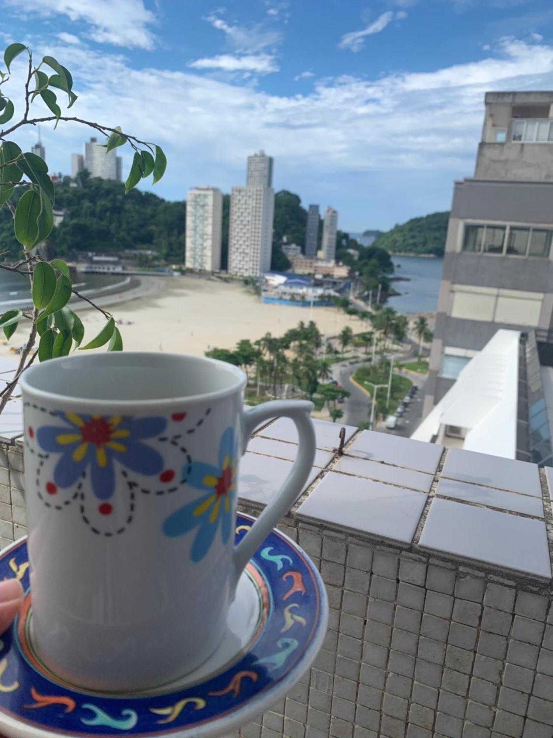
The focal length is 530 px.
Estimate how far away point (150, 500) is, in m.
0.308
